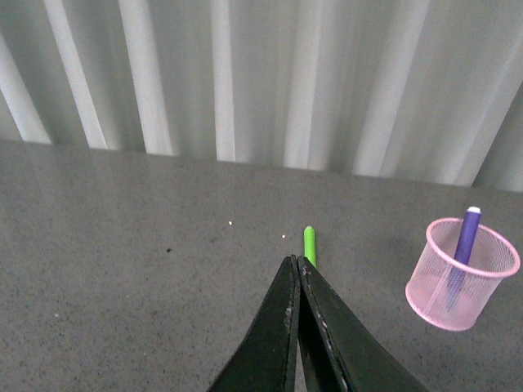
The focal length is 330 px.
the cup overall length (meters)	0.128
